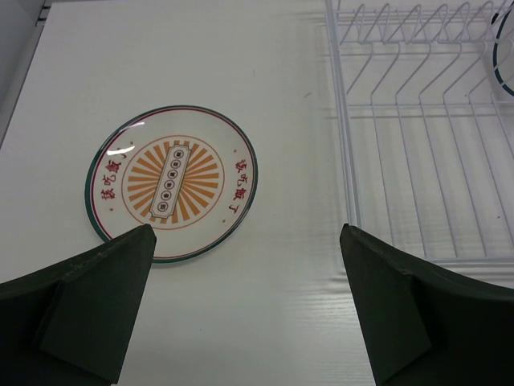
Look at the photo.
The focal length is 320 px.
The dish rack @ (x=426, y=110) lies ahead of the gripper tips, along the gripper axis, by 26 centimetres.
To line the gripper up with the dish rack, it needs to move 23 centimetres to the right.
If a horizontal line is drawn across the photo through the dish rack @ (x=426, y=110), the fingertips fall below it.
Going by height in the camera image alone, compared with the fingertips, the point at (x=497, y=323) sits lower.
